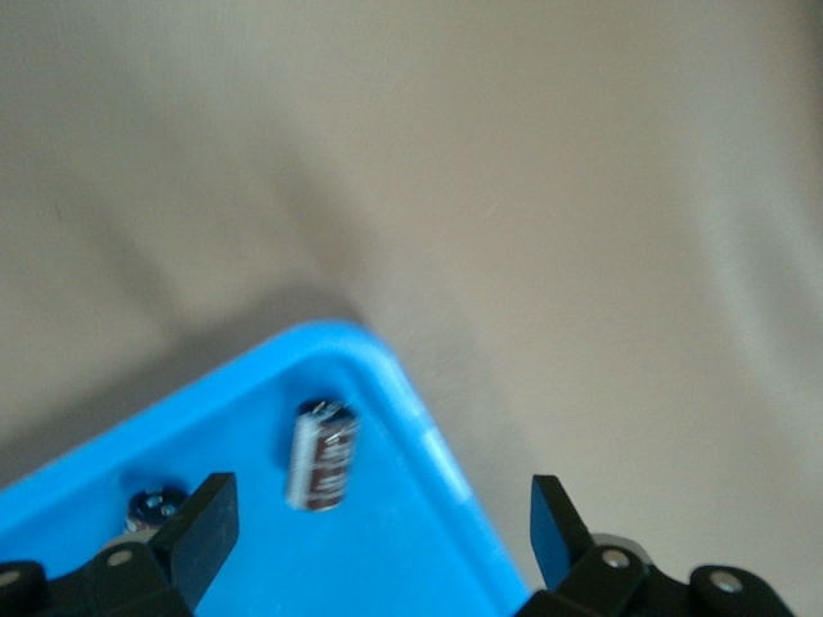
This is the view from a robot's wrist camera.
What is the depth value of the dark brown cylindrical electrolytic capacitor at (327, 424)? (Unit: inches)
About 9.0 in
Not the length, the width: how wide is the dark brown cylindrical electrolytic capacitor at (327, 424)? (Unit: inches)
About 1.1 in
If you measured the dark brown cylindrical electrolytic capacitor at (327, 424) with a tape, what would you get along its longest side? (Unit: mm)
About 53 mm
